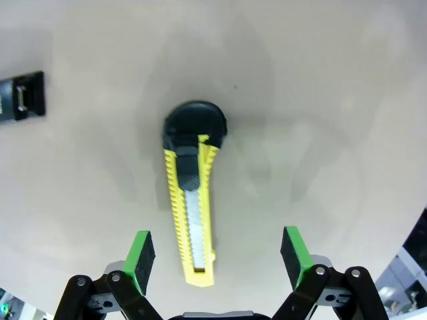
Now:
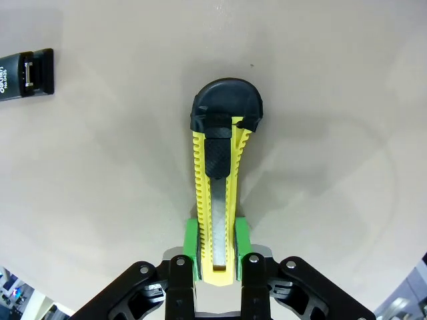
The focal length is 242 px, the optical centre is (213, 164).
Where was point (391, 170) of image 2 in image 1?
[360, 171]
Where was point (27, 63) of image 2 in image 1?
[20, 88]
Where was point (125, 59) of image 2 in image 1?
[114, 82]
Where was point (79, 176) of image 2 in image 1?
[73, 192]
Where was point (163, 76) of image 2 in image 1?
[151, 98]
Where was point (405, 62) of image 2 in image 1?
[370, 74]
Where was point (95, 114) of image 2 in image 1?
[87, 134]
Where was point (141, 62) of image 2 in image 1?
[129, 85]
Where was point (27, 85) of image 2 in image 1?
[21, 109]
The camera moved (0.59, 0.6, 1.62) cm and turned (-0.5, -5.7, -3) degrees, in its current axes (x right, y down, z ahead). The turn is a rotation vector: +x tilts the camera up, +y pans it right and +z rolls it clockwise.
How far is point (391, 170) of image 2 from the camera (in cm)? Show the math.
In image 1: (360, 171)
Lens distortion: too large to triangulate
Estimated depth ≈ 13.1 cm
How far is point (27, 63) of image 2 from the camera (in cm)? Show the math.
In image 1: (20, 88)
Lens distortion: too large to triangulate
Estimated depth ≈ 10.5 cm
